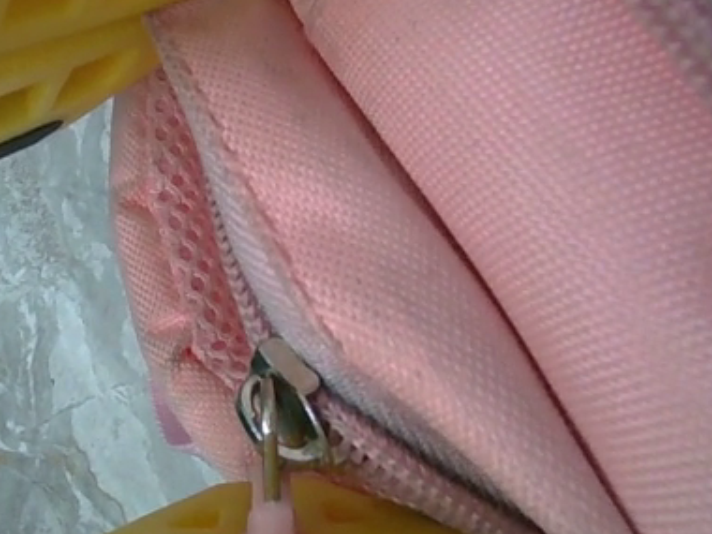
**Which is further into the scene, point (25, 341) or point (207, 501)?**
point (25, 341)

**What depth does the camera see point (504, 338) at in millimetres?**
70

**Are the camera and point (433, 394) separated by more than 32 mm? Answer yes or no.**
Yes

